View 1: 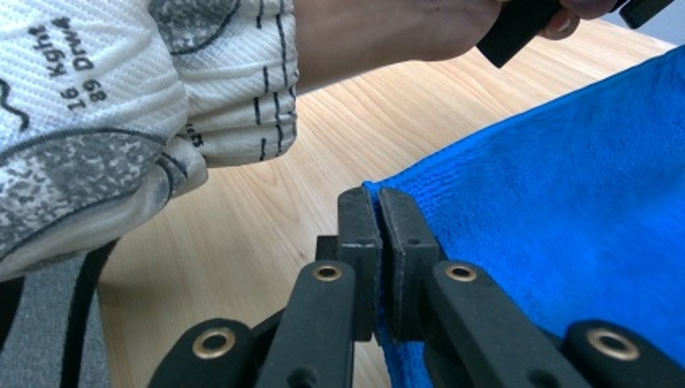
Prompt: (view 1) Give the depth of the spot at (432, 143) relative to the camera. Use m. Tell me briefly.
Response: The camera is 0.295 meters from the spot at (432, 143).

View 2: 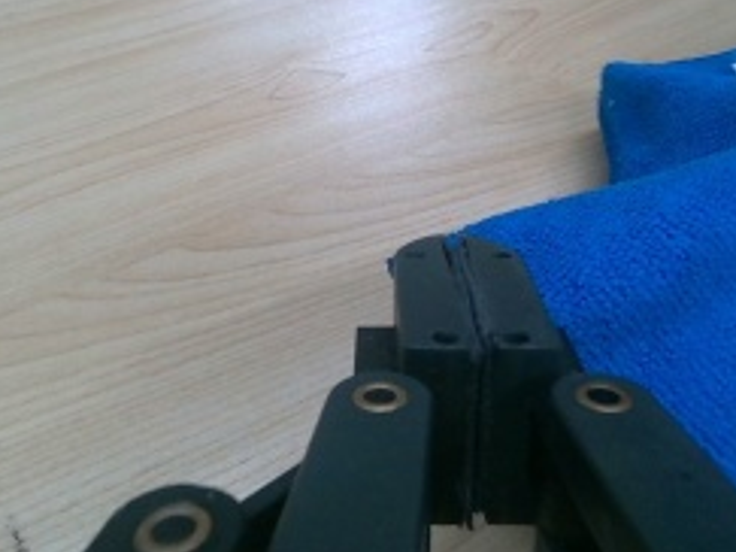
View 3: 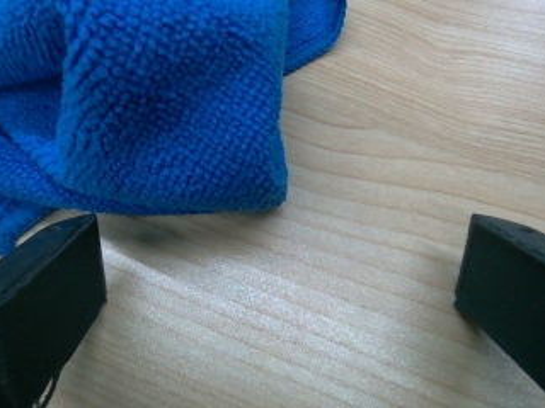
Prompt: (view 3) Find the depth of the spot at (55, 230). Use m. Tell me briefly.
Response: 0.074 meters or so.

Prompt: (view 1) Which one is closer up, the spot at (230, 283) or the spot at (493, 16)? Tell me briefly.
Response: The spot at (493, 16) is closer.

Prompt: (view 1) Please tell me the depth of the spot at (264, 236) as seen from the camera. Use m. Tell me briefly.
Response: About 0.236 meters.

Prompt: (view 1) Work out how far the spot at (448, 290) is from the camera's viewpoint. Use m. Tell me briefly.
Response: That's 0.064 meters.

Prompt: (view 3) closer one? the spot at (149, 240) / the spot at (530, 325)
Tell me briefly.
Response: The spot at (530, 325) is closest.

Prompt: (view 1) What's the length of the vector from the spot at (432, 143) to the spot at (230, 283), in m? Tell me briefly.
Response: 0.192 meters or so.

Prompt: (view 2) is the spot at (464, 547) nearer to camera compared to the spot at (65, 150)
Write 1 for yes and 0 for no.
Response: 1

